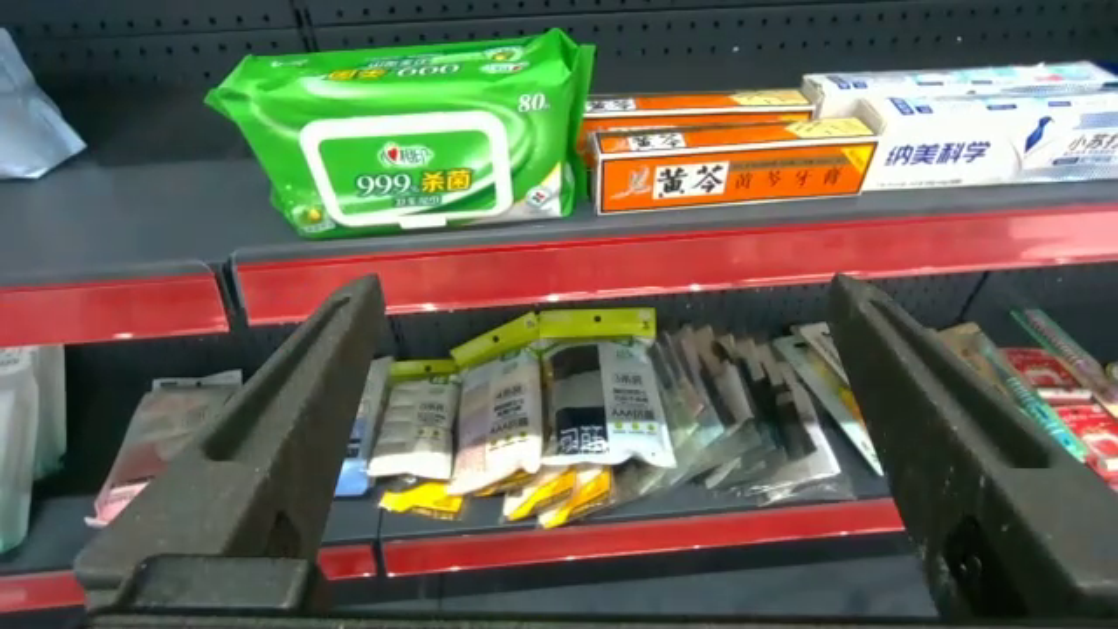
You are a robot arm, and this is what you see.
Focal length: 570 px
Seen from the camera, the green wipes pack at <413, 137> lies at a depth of 333 mm.
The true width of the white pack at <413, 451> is 89 mm.
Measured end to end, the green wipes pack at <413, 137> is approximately 197 mm.
